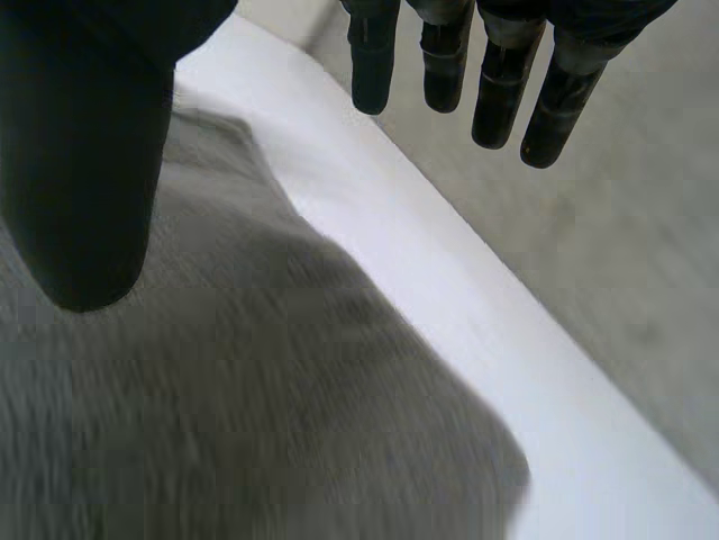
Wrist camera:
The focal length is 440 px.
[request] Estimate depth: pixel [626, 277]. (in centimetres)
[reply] About 55.6 centimetres
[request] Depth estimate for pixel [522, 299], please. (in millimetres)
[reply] About 586 millimetres
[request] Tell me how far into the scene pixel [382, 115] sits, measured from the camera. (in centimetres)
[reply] About 78.7 centimetres
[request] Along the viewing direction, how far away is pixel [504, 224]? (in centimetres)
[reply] About 65.3 centimetres
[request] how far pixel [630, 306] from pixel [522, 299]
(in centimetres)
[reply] About 12.9 centimetres
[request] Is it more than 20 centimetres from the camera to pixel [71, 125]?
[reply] No
